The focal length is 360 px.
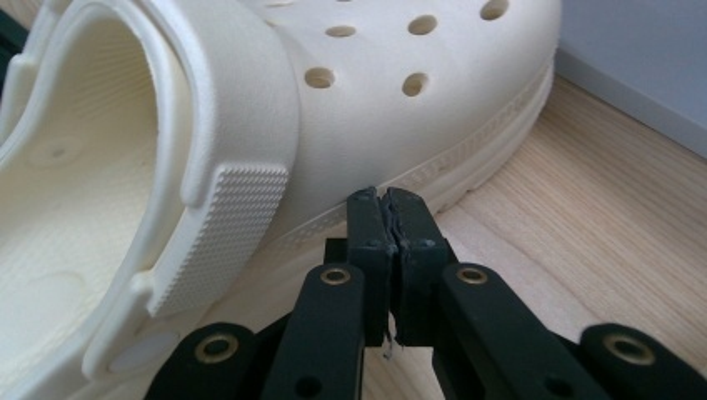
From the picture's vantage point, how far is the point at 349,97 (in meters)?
0.087

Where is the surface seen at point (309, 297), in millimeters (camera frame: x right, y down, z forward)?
(-8, 18, 65)

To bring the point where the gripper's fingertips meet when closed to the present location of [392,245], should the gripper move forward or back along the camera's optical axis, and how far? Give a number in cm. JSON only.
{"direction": "back", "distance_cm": 3.4}

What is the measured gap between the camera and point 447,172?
0.116m

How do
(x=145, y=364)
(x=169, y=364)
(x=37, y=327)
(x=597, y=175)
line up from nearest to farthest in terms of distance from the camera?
(x=169, y=364) → (x=145, y=364) → (x=37, y=327) → (x=597, y=175)

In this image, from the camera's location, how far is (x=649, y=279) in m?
0.130

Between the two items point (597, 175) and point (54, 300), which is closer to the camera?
point (54, 300)

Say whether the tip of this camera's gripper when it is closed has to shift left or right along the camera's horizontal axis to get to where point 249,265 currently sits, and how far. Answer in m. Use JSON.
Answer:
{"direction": "left", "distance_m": 0.032}

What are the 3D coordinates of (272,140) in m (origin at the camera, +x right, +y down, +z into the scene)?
(-0.015, -0.011, 0.068)

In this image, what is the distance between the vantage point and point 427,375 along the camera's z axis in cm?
12.6

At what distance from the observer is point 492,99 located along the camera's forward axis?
0.109m

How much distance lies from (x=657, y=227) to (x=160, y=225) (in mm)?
167

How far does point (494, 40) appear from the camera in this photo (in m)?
0.103

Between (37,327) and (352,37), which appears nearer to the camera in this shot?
(352,37)

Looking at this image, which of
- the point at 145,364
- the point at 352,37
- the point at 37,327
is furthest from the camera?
the point at 37,327

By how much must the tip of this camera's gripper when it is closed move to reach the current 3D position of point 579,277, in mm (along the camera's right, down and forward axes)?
(75, 22, 21)

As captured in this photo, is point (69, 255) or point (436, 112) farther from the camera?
point (69, 255)

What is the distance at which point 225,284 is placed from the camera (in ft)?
0.217

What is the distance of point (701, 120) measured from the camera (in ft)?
0.460

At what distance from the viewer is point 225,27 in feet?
0.212

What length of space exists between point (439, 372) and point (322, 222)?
0.041 m

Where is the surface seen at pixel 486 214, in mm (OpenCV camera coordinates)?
(54, 6, 147)

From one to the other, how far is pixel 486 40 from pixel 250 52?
2.72 inches

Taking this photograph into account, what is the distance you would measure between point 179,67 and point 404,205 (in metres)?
0.055

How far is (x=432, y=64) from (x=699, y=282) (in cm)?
12.5

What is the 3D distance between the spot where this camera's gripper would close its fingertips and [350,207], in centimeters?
3.0
